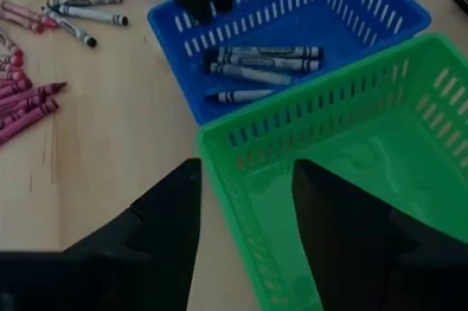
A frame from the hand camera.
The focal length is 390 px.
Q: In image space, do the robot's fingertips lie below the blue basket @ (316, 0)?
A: yes
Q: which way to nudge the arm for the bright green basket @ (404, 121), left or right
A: right
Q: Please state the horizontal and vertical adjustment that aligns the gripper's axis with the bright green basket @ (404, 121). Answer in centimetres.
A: 11.3 centimetres right and 3.6 centimetres down
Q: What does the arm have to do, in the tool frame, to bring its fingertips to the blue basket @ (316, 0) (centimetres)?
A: 7.2 centimetres right, 3.4 centimetres up and 23.2 centimetres forward
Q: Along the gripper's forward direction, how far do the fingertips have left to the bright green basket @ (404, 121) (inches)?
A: 5.4 inches
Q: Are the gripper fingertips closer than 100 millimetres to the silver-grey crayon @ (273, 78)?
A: no
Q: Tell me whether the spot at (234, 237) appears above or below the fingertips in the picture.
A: below
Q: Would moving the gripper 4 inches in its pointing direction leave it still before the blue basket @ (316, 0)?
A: yes
